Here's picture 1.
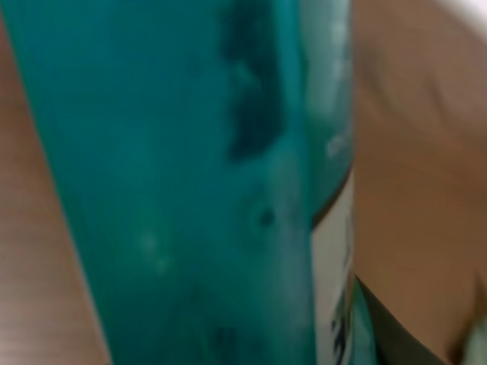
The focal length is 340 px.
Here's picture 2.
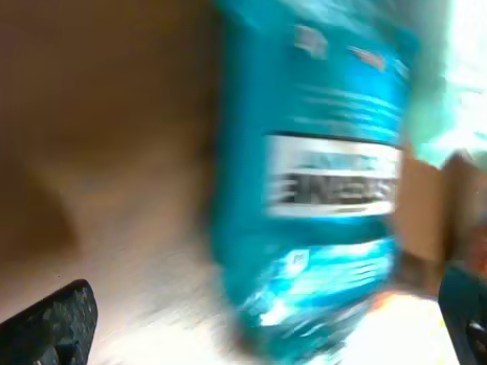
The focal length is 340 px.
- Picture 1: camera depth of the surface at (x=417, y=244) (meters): 0.260
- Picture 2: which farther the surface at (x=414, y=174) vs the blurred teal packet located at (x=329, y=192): surface at (x=414, y=174)
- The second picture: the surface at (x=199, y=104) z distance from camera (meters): 0.123
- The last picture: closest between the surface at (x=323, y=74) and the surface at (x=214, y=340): surface at (x=323, y=74)
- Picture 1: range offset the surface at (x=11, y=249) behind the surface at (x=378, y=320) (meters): 0.058
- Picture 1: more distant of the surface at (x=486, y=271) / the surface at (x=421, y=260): surface at (x=486, y=271)
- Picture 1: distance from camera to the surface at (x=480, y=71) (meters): 0.298
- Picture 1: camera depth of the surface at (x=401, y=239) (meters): 0.248
